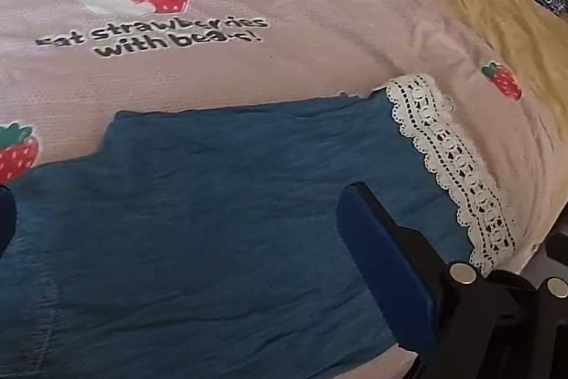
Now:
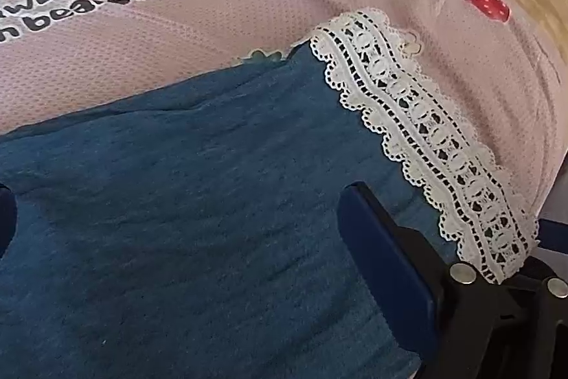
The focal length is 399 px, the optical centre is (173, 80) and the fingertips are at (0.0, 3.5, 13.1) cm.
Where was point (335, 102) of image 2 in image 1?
[396, 130]
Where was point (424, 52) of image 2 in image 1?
[455, 111]
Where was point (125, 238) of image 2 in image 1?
[272, 187]
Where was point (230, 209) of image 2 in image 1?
[337, 179]
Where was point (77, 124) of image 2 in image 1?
[235, 114]
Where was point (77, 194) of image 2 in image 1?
[238, 157]
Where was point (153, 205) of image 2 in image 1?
[290, 170]
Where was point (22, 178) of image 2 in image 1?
[192, 143]
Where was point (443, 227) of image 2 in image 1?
[459, 217]
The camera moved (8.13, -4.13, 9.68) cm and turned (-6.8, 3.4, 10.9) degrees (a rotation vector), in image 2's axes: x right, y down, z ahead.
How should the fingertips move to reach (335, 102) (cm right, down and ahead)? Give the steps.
In image 1: (396, 130)
Lens distortion: large, but it has little effect on this depth
With the camera's turn undone = (396, 130) rotated by (6.8, -3.4, -10.9) degrees = (366, 42)
Parallax in y = 42 - 102 = -60 px
Pixels from centre = 42 - 80 = -38 px
Depth = (focal length * move down - pixels from centre * move ahead) / parallax = (399 * (-4.13) - (-38) * 9.68) / (-60) = (-1647.87 - (-367.84)) / (-60) = -1280.03 / (-60) = 21.3 cm
Right of the camera: about 9.2 cm
Down from the camera: about 1.3 cm
Offset = (right, down, depth) - fingertips = (9.2, 1.3, 21.3) - (0.0, 3.5, 13.1) = (9.2, -2.2, 8.2) cm
Would the fingertips close on that exact spot? no
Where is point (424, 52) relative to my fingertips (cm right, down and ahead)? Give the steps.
In image 1: (455, 111)
Lens distortion: large, but it has little effect on this depth
With the camera's turn undone = (455, 111) rotated by (6.8, -3.4, -10.9) degrees = (419, 14)
Parallax in y = 14 - 52 = -38 px
Pixels from centre = 14 - 80 = -66 px
Depth = (focal length * move down - pixels from centre * move ahead) / parallax = (399 * (-4.13) - (-66) * 9.68) / (-38) = (-1647.87 - (-638.88)) / (-38) = -1008.99 / (-38) = 26.6 cm
Right of the camera: about 19.5 cm
Down from the camera: about -2.1 cm
Offset = (right, down, depth) - fingertips = (19.5, -2.1, 26.6) - (0.0, 3.5, 13.1) = (19.5, -5.6, 13.5) cm
Would the fingertips close on that exact spot? no
